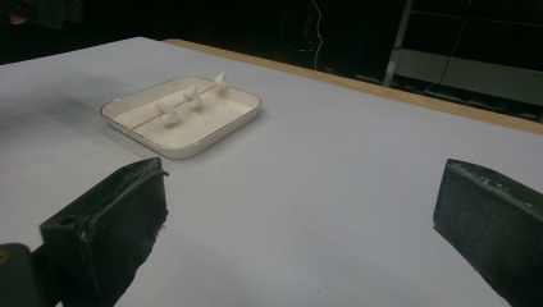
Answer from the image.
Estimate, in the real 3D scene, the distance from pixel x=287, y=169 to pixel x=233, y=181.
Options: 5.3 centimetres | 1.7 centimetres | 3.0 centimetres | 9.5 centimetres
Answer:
5.3 centimetres
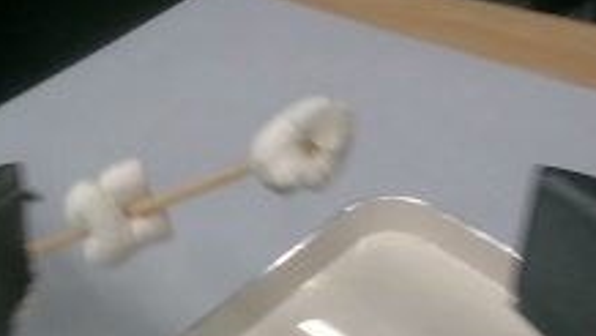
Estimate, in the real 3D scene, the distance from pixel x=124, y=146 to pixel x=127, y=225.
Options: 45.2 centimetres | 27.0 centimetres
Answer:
27.0 centimetres
